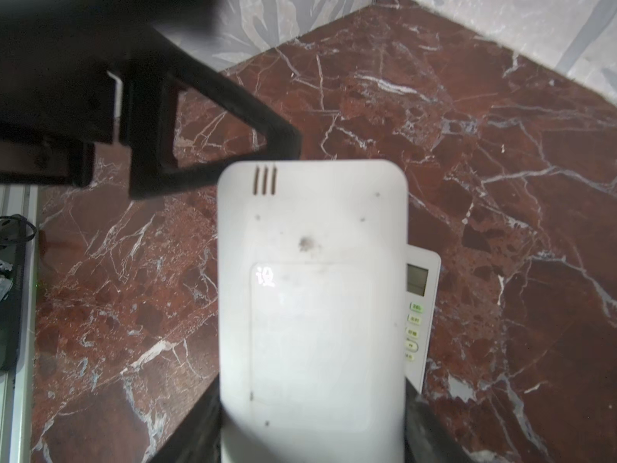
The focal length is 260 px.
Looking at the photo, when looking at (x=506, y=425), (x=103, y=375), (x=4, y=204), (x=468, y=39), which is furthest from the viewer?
(x=468, y=39)

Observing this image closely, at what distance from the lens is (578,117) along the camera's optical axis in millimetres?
319

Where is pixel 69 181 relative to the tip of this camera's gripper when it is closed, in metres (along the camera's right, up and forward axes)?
(-0.094, 0.070, 0.010)

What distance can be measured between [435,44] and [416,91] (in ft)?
0.391

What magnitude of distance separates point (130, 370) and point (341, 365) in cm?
26.1

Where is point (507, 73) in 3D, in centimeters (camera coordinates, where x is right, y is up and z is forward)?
(28.2, 20.9, 37.2)

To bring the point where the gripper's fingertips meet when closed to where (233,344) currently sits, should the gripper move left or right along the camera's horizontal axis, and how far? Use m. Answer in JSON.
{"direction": "left", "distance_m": 0.018}

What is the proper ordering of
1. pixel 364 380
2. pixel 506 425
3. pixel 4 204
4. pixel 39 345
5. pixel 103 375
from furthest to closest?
1. pixel 4 204
2. pixel 39 345
3. pixel 103 375
4. pixel 506 425
5. pixel 364 380

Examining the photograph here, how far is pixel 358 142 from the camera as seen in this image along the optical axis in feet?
1.129

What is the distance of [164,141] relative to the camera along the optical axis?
11.4 centimetres

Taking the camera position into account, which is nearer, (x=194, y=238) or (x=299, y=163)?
(x=299, y=163)

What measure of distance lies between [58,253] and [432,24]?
65.1 centimetres

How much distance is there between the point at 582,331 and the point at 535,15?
427 mm

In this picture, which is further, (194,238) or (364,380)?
(194,238)

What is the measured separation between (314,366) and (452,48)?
51.6 centimetres

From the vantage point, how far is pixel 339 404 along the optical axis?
67mm

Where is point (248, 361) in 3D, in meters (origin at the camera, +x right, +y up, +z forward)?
(-0.016, -0.032, 0.068)

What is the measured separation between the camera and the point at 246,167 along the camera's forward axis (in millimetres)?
72

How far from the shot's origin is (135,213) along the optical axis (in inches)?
13.10

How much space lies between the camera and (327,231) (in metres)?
0.067

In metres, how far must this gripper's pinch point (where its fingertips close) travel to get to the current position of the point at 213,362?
0.176

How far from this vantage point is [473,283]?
0.790 feet

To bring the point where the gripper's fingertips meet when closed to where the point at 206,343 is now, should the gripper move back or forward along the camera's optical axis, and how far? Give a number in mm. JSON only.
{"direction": "forward", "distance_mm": 150}

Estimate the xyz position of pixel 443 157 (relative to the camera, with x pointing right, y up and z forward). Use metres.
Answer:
(0.162, 0.082, 0.314)

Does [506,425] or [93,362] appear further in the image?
[93,362]

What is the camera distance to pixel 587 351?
0.674 feet

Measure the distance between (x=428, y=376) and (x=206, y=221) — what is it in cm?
27.1
